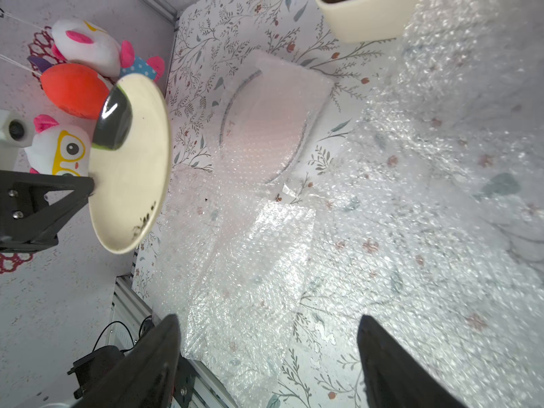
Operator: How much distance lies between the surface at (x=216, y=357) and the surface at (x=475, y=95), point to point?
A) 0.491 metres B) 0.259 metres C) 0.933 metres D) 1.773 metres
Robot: A)
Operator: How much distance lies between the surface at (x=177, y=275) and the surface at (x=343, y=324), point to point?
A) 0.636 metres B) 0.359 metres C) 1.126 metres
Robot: B)
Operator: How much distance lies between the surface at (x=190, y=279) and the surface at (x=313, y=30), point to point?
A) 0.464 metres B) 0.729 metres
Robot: A)
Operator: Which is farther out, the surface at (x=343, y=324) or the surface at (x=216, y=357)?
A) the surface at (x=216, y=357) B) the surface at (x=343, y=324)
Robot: A)
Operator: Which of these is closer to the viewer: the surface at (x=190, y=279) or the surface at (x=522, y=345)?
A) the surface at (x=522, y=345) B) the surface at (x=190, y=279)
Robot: A)
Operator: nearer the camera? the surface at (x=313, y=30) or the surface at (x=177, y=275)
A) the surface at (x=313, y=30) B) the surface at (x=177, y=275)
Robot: A)
